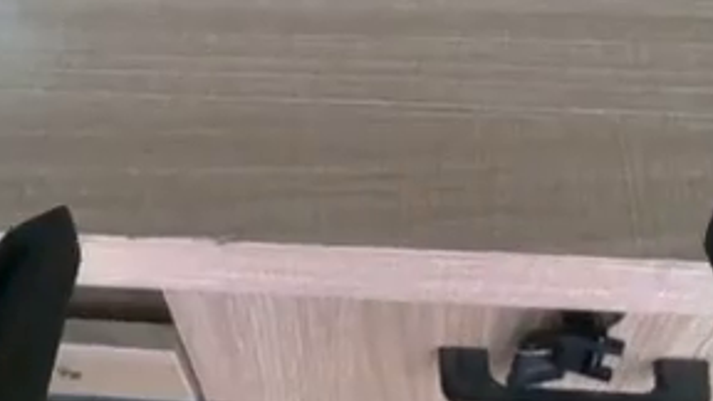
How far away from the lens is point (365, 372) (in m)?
0.35

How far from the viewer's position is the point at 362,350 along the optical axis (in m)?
0.34

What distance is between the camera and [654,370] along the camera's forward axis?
1.106 ft

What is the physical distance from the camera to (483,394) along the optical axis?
34.0cm

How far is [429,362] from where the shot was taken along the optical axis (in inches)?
13.62
